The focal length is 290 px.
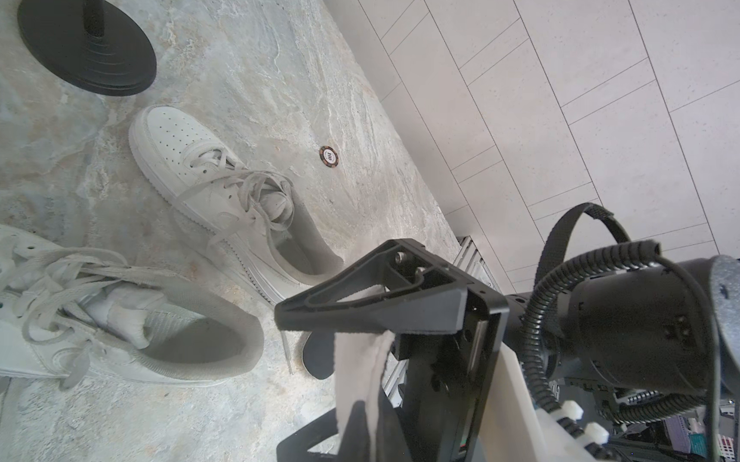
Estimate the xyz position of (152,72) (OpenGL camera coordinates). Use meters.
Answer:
(-0.267, 0.182, -0.367)

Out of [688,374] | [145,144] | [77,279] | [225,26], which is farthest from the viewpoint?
[225,26]

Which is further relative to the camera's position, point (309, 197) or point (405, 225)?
point (405, 225)

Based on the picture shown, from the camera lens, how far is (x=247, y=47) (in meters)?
0.487

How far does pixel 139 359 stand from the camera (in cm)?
20.8

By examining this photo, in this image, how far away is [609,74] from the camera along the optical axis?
536 millimetres

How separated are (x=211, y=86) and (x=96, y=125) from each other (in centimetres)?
15.1

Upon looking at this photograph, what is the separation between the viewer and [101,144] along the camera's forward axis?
1.040ft

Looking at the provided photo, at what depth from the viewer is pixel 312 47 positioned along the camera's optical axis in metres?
0.596

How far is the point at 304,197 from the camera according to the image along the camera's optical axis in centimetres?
47.2

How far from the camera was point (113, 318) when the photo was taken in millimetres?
201

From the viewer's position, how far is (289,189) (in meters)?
0.321

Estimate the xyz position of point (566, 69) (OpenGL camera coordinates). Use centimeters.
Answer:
(37.4, 28.6, -56.1)

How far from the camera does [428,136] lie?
29.21 inches

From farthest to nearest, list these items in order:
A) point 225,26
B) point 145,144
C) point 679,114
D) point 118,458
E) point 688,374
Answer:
point 679,114 → point 225,26 → point 145,144 → point 118,458 → point 688,374

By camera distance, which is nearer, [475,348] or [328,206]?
[475,348]

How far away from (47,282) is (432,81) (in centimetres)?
70.0

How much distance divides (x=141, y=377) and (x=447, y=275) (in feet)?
0.800

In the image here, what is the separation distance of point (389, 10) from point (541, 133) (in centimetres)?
41.4

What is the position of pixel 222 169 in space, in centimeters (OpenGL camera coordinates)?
(-15.7, 6.0, -31.3)

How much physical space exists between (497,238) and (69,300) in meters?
0.808

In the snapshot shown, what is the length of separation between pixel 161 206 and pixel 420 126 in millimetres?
588

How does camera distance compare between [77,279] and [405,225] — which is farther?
[405,225]
